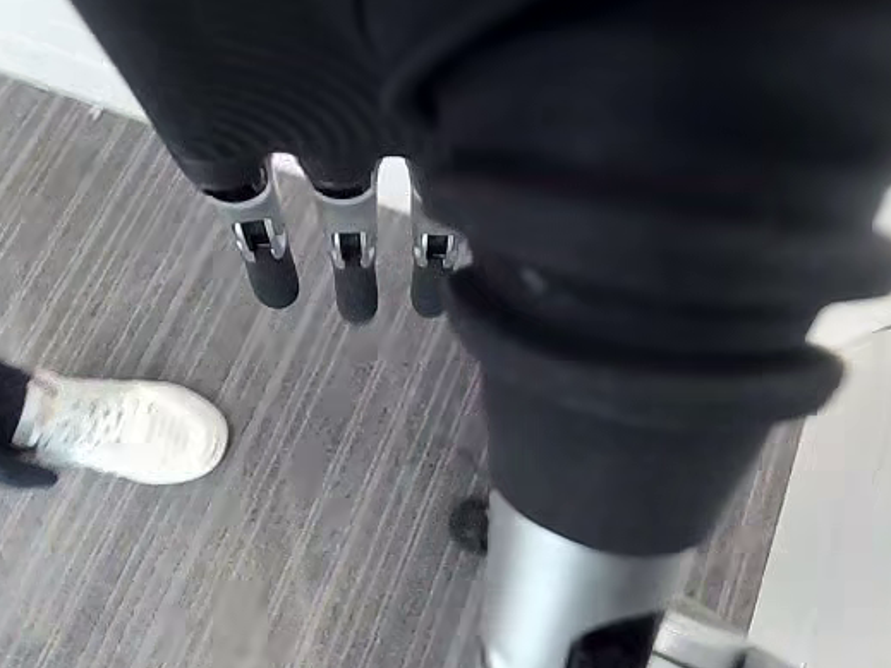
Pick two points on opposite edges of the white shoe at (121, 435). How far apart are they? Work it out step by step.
Physical size ≈ 9.9 cm
Edge pixels: (114, 474), (131, 382)
Size in the image = √((131 − 114)² + (474 − 382)²) = 94 px
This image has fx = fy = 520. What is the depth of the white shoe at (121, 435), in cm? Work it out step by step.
Distance from the camera = focal length × physical size ÷ size in the image = 520 × 9.9 ÷ 94 = 54.8 cm
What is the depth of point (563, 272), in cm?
6.6
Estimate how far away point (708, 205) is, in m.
0.058
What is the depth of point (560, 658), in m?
0.101
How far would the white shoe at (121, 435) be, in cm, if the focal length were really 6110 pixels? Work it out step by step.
Distance from the camera = focal length × physical size ÷ size in the image = 6110 × 9.9 ÷ 94 = 643.5 cm
